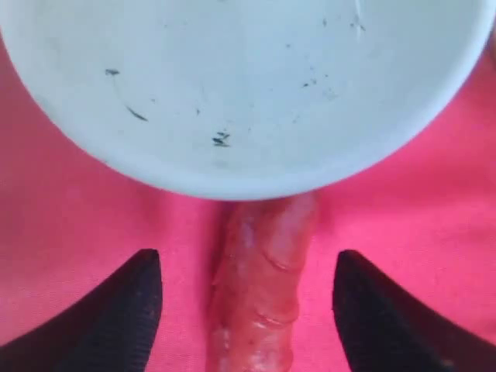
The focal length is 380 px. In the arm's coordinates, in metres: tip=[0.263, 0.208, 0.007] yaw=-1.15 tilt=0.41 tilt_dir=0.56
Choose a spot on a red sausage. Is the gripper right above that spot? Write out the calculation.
Red sausage: pixel (253, 309)
Spot straight below the gripper: (251, 277)
Error right in the image ≈ 0.001 m
Error up in the image ≈ -0.008 m
Image right, in the arm's axes = (cos(yaw), sin(yaw)) = (cos(-1.15), sin(-1.15)) = (0.408, -0.913)
Image up, in the arm's axes = (-sin(yaw), cos(yaw)) = (0.913, 0.408)
Move = error right × image right + error up × image up = 0.001 × (0.408, -0.913) + (-0.008) × (0.913, 0.408) = (-0.007, -0.004) m
Goal = tip + move = (0.263, 0.208) + (-0.007, -0.004) = (0.256, 0.204) m
Distance to move = √((-0.007)² + (-0.004)²) = 0.008 m
Lined up (within 0.02 m)? 0.008 < 0.02, so yes
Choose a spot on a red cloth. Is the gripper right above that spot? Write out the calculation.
Red cloth: pixel (417, 213)
Spot straight below the gripper: (251, 277)
Error right in the image ≈ 0.060 m
Error up in the image ≈ 0.019 m
Image right, in the arm's axes = (cos(yaw), sin(yaw)) = (cos(-1.15), sin(-1.15)) = (0.408, -0.913)
Image up, in the arm's axes = (-sin(yaw), cos(yaw)) = (0.913, 0.408)
Move = error right × image right + error up × image up = 0.060 × (0.408, -0.913) + 0.019 × (0.913, 0.408) = (0.042, -0.047) m
Goal = tip + move = (0.263, 0.208) + (0.042, -0.047) = (0.305, 0.161) m
Distance to move = √(0.042² + (-0.047)²) = 0.063 m
Lined up (within 0.02 m)? 0.063 ≥ 0.02, so no
